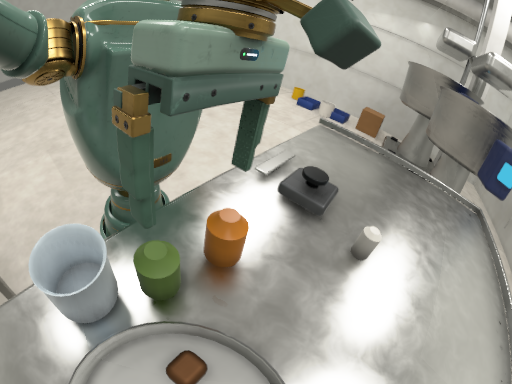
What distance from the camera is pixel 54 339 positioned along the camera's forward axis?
8.15 inches

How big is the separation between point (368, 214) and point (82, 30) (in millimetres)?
761

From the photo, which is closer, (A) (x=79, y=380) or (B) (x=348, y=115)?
(A) (x=79, y=380)

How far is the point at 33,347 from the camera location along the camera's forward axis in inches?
7.16

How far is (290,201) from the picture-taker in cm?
58.3

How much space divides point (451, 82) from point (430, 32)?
9.399 feet

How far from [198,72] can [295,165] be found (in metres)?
0.65

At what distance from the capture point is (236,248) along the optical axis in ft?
1.22

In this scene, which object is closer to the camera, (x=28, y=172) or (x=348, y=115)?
(x=28, y=172)

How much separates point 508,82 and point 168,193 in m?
3.29

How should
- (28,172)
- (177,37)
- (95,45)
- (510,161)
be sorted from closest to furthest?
(177,37)
(95,45)
(510,161)
(28,172)

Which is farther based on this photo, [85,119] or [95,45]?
[85,119]

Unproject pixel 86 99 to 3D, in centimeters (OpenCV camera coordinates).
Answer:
(-32.1, -17.5, 35.9)

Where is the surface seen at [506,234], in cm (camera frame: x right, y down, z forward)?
(396.5, 67.3, 233.3)

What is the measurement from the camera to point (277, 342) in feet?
0.99

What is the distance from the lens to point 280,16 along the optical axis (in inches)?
207.52

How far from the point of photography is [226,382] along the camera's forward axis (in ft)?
0.79

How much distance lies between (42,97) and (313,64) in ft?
19.75

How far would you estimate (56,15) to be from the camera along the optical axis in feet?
12.64

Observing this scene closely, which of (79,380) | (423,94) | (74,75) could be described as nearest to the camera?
(79,380)

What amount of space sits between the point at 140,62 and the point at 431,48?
20.132ft

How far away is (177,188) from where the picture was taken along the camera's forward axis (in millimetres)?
1850

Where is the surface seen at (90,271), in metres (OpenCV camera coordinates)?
(-0.263, 0.126, 0.310)
